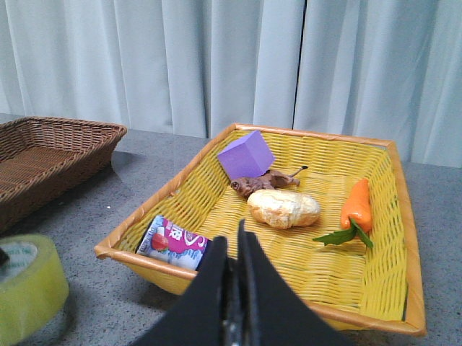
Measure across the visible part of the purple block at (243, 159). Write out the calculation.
Actual size ≈ 8.0 cm
Edges: (225, 170), (268, 146)
Apparent size = √((268 - 225)² + (170 - 146)²) = 49 px
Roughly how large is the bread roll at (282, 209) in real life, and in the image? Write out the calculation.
Actual size ≈ 9.3 cm
Edges: (249, 209), (320, 209)
Apparent size = 320 - 249 = 71 px
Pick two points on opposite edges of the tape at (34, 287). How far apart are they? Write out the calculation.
Actual size ≈ 9.0 cm
Edges: (34, 234), (34, 331)
Apparent size = 331 - 234 = 97 px
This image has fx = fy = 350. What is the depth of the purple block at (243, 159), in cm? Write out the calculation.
Depth = focal length × actual size / apparent size = 350 × 8.0 / 49 = 57.1 cm
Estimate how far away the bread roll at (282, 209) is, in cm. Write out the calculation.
Depth = focal length × actual size / apparent size = 350 × 9.3 / 71 = 45.8 cm
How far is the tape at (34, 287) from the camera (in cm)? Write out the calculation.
Depth = focal length × actual size / apparent size = 350 × 9.0 / 97 = 32.5 cm
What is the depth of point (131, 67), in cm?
80.8
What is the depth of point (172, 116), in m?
0.83
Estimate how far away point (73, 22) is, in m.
0.81
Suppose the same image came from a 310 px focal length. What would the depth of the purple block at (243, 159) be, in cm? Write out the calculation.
Depth = focal length × actual size / apparent size = 310 × 8.0 / 49 = 50.6 cm
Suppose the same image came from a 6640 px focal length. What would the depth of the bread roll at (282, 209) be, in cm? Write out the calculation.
Depth = focal length × actual size / apparent size = 6640 × 9.3 / 71 = 869.7 cm
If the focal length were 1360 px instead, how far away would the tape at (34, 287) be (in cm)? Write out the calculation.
Depth = focal length × actual size / apparent size = 1360 × 9.0 / 97 = 126.2 cm
